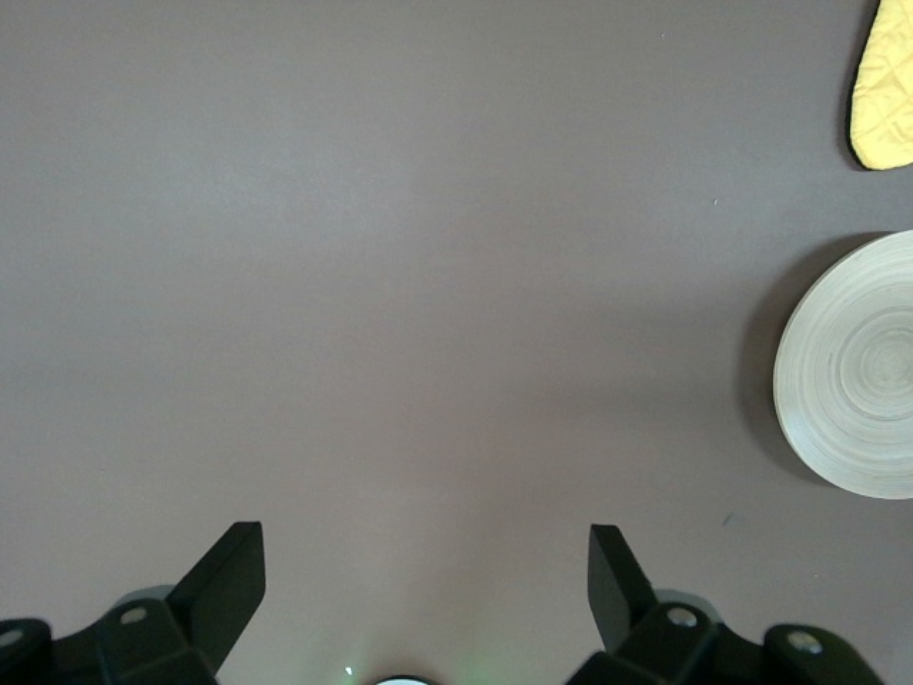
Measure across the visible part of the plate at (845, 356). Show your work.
Real size ≈ 26.1 cm
Opposite edges: (843, 260), (843, 487)
Size in the image = 487 - 260 = 227 px
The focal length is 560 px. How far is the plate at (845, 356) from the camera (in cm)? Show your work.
Distance = focal length × real size / size in the image = 560 × 26.1 / 227 = 64.4 cm
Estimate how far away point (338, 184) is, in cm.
60.5
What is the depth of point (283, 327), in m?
0.636
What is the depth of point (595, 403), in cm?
64.6
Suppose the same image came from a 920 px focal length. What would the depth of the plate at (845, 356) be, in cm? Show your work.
Distance = focal length × real size / size in the image = 920 × 26.1 / 227 = 105.8 cm
